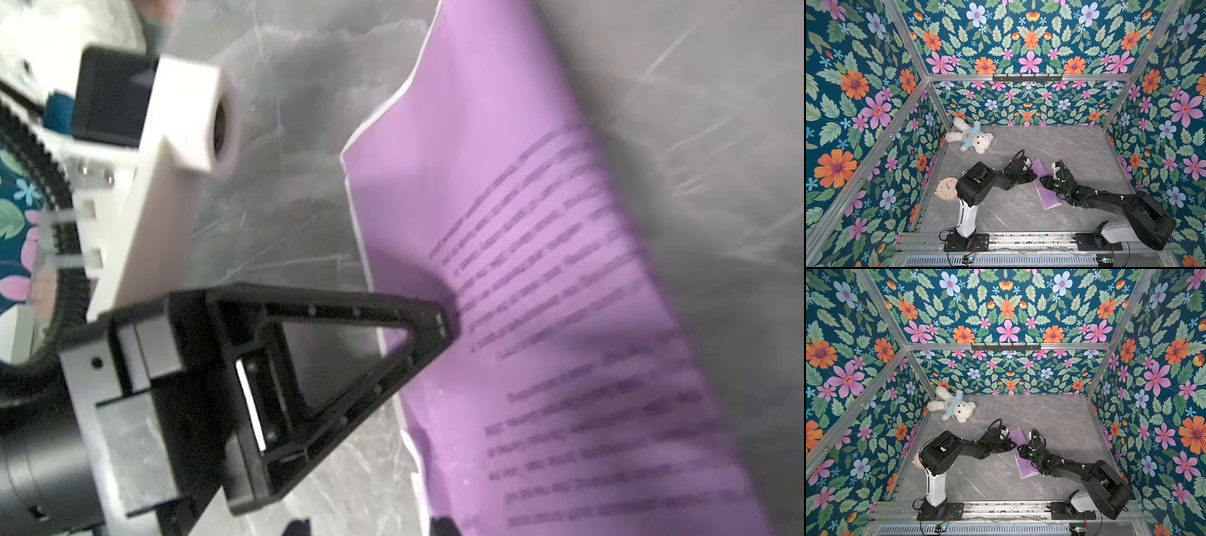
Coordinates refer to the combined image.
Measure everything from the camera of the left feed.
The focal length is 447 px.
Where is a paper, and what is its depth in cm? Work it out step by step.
Pixel: (570, 326)
Opposite edges: (412, 438), (675, 319)
Size in pixels = sqrt((675 - 412)^2 + (438 - 319)^2) = 289 px
Actual size ≈ 9.0 cm
Depth = focal length * actual size / size in pixels = 447 * 9.0 / 289 = 13.9 cm
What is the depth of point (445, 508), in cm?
15.4
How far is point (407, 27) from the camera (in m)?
0.206
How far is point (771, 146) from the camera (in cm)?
11.4
